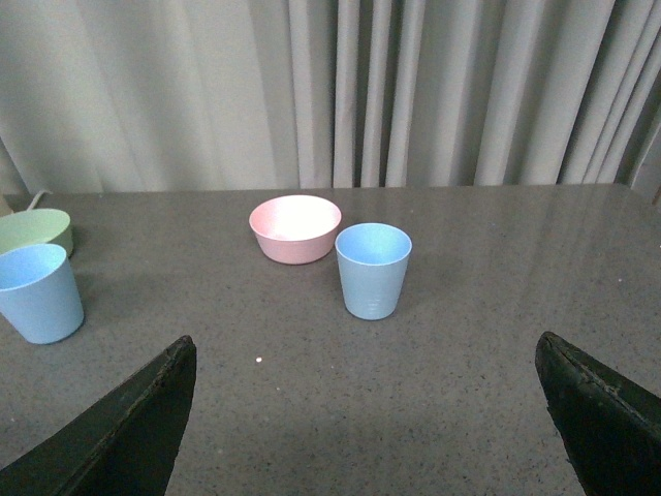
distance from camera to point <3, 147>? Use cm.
69.3 centimeters
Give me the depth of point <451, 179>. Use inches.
29.1 inches
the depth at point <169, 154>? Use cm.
70.6 centimeters
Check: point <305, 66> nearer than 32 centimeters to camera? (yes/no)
no
